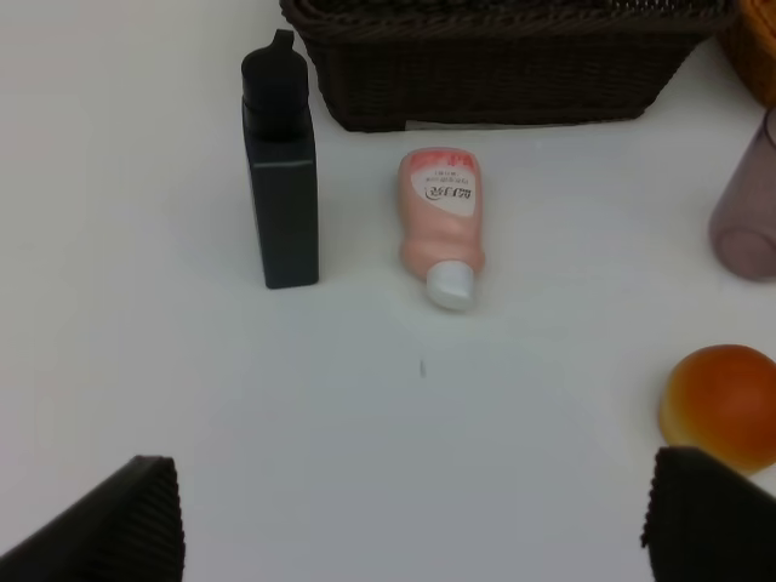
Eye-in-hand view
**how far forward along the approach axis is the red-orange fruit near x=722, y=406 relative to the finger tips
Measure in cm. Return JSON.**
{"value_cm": 20.9}

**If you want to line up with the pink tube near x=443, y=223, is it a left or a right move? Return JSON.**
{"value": "right"}

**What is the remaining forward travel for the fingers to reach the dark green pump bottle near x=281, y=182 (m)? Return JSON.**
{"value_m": 0.266}

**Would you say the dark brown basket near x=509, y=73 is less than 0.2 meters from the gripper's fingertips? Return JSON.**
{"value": false}

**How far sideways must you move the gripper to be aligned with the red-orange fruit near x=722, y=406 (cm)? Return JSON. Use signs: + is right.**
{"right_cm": 15.8}

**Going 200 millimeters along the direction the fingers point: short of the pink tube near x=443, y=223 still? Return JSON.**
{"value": true}

